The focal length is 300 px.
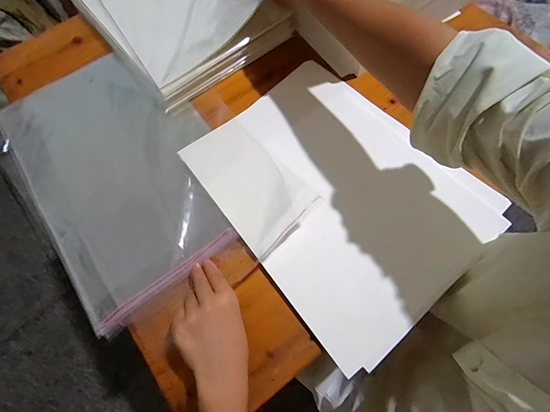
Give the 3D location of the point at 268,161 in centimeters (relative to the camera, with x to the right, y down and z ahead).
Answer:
(-0.9, -6.5, 43.7)

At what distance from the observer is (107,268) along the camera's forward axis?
0.424 meters

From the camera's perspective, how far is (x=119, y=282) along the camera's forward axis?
0.412 meters

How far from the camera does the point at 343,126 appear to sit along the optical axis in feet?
1.494

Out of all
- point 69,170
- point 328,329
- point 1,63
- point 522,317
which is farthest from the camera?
point 1,63

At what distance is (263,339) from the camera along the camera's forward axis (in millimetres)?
361

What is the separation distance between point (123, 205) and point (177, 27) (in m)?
0.332

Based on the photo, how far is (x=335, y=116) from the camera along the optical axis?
46.3 cm

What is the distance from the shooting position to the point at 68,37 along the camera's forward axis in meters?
0.588

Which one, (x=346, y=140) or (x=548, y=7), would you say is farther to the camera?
(x=548, y=7)

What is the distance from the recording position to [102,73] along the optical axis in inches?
20.96

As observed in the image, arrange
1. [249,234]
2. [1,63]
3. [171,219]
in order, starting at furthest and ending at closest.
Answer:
1. [1,63]
2. [171,219]
3. [249,234]

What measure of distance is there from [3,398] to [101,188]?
3.639 feet

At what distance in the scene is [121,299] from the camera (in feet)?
1.321

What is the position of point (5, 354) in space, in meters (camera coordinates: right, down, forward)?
(-0.988, 0.543, 1.087)

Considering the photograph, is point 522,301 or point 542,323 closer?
point 542,323

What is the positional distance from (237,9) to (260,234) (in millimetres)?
386

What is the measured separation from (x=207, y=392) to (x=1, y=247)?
1517 millimetres

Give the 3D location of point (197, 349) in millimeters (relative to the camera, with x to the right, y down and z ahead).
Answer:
(-75, 138, 287)

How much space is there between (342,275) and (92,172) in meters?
0.419

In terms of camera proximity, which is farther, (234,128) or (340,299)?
(234,128)

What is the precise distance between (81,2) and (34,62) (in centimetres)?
15.1

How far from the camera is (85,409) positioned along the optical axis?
39.87 inches
